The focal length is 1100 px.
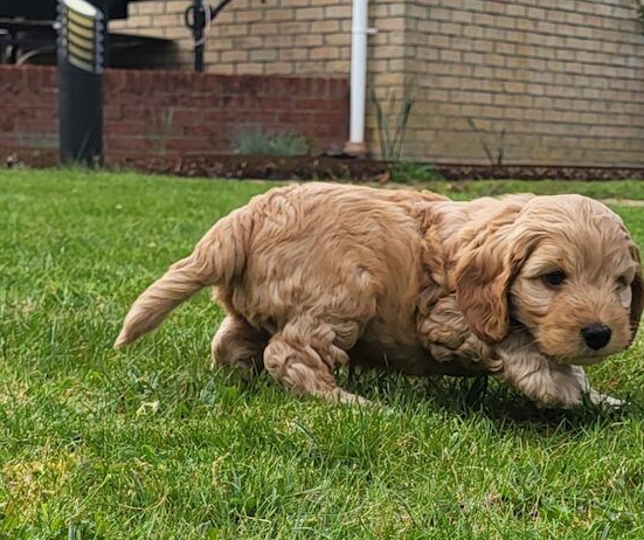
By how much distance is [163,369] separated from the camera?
327 cm

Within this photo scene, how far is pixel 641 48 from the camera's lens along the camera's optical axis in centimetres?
1355

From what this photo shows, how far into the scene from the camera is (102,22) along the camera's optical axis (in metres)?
10.3

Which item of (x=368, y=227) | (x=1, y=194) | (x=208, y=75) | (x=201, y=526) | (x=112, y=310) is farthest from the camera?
(x=208, y=75)

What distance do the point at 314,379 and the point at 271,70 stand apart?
9847 millimetres

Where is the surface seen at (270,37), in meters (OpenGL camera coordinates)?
(-0.58, 2.60, -12.34)

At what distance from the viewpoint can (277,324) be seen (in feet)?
10.0

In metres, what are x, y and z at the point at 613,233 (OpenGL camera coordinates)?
(0.72, 0.09, -2.69)

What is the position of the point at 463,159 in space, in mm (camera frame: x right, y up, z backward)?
(1564, 1222, -12082)

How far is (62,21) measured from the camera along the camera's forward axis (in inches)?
386

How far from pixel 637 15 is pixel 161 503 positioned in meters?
12.5

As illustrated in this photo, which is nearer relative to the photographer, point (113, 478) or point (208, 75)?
point (113, 478)

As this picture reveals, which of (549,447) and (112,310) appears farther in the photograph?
(112,310)

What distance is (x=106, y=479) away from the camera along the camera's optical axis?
229cm

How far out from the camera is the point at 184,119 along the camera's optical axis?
36.7ft

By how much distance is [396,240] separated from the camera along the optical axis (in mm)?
3013

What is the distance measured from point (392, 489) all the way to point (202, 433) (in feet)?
1.80

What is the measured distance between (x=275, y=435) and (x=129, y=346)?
103 cm

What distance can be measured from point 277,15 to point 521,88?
2887 millimetres

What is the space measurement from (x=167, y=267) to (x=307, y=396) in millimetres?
2192

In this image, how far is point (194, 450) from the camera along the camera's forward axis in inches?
97.8

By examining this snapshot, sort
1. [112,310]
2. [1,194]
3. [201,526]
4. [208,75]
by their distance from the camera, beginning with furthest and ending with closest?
[208,75] > [1,194] > [112,310] > [201,526]

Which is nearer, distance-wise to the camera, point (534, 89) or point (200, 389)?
point (200, 389)
